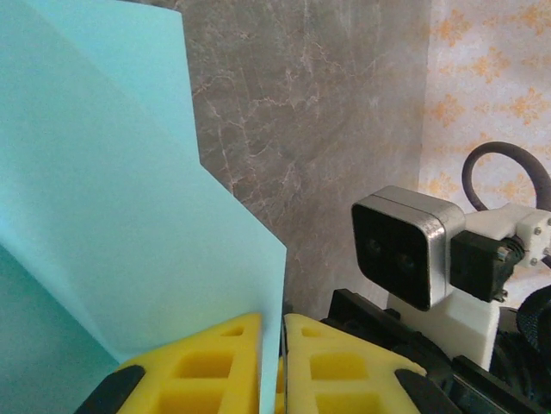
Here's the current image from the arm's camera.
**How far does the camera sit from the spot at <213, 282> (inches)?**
I'd estimate 3.1 inches.

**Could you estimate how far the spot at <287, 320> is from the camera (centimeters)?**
The camera is 8.7 centimeters from the spot at <287, 320>.

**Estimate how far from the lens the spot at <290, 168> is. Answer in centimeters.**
The spot at <290, 168> sits about 16.5 centimeters away.

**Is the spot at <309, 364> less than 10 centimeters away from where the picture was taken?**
Yep.

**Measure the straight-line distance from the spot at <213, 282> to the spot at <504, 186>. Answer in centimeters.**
Around 66.0 centimeters, point to point.

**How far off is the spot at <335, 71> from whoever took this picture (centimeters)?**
Somewhere near 20.4 centimeters.

